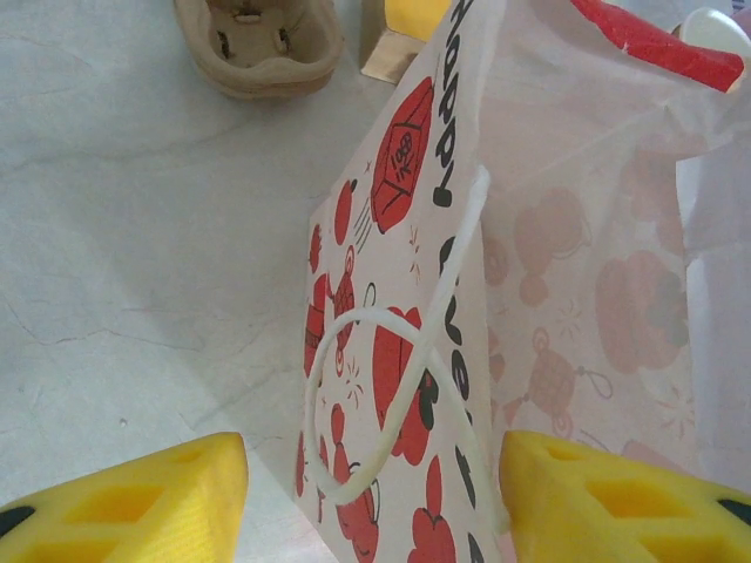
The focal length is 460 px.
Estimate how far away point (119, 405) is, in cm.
29.2
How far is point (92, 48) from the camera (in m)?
0.319
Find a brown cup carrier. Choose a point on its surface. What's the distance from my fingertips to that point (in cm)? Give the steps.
Where the fingertips would meet: at (372, 457), depth ≈ 9.3 cm
Brown cup carrier: at (259, 47), depth ≈ 34.4 cm
Ahead = object depth - fingertip depth = 34.4 - 9.3 = 25.1 cm
Right of the fingertips ≈ -8.3 cm
Down from the fingertips ≈ -21.2 cm
Straight-line distance = √(ahead² + right² + down²) = √(25.1² + (-8.3)² + (-21.2)²) = 33.9 cm
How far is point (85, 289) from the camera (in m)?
0.295
